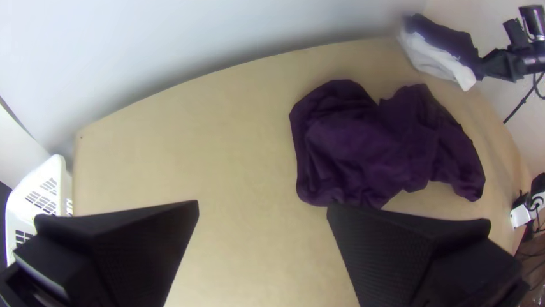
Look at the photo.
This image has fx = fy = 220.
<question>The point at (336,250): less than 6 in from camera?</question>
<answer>Nope.</answer>
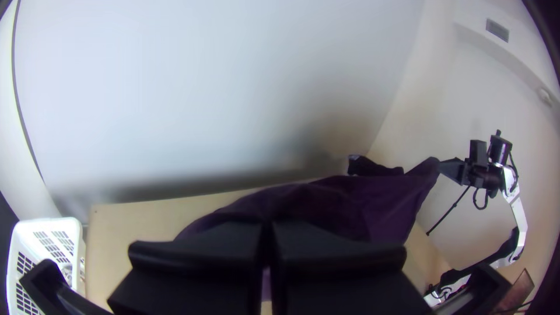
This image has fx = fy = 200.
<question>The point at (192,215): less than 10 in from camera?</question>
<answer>Nope.</answer>
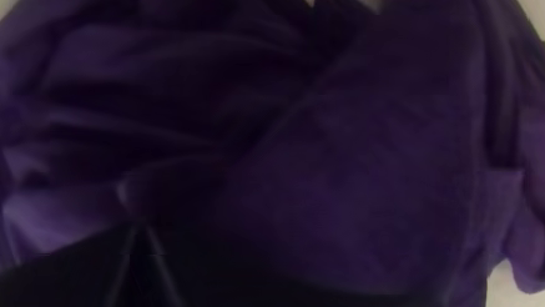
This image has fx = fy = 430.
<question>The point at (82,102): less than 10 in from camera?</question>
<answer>Yep.</answer>
